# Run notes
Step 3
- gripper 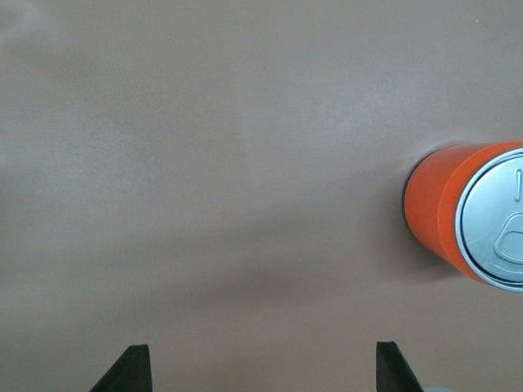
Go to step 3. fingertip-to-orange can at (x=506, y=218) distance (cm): 37
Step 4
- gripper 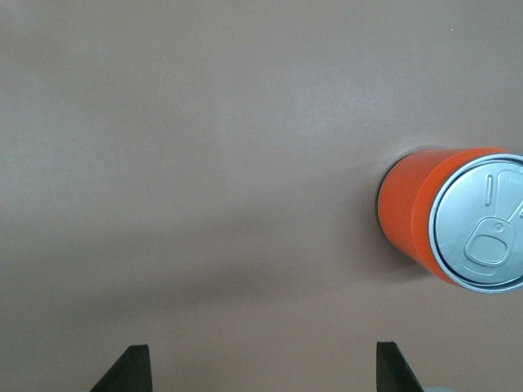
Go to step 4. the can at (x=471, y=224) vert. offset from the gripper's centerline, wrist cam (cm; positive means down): -1
